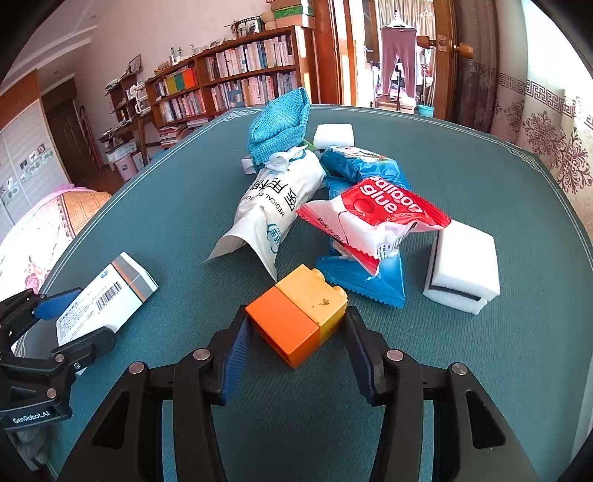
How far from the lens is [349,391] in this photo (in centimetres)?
10.0

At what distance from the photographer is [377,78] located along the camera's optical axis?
2189 mm

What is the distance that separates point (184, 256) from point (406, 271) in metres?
0.17

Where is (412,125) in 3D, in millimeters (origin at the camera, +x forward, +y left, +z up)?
(319, -203, 221)

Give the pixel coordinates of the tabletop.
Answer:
(482, 371)

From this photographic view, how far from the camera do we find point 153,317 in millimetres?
141

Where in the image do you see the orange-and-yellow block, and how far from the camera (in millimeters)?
(298, 313), 101 millimeters

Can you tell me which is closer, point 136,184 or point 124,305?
point 124,305

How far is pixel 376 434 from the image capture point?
0.08 metres

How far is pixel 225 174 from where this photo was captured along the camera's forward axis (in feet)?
0.86

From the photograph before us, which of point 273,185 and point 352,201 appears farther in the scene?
point 273,185

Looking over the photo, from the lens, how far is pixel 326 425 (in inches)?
3.51

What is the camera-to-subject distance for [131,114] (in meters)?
1.72

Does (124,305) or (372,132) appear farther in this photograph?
(372,132)

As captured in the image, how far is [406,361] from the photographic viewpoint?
70mm

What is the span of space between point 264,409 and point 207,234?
149 millimetres

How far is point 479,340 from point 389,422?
0.10 metres

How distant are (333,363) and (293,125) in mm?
165

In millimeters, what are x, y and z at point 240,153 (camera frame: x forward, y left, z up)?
(297, 80, 138)
